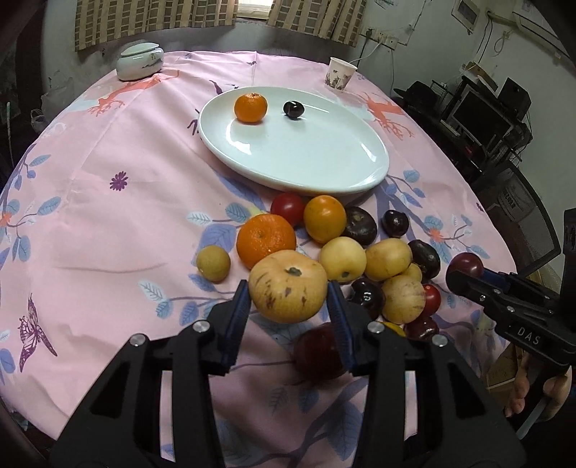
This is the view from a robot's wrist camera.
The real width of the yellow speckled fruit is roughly 41 mm.
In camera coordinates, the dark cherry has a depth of 302 mm.
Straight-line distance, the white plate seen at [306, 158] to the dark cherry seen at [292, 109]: 103 mm.
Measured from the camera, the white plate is 265 mm away.
